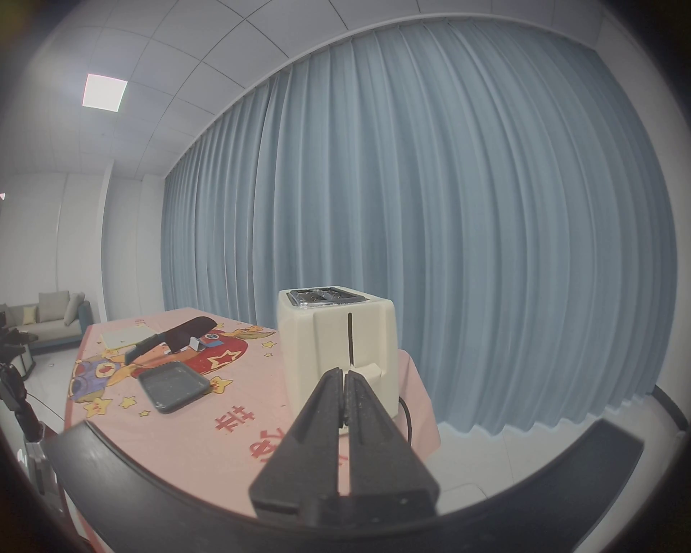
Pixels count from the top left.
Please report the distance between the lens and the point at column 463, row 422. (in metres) 0.775
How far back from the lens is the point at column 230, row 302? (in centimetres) 152.0
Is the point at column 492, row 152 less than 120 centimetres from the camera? yes
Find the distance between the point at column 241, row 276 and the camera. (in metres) 1.386
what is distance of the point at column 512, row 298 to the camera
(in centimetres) 66.9
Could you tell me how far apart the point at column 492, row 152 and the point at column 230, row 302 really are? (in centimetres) 211.8
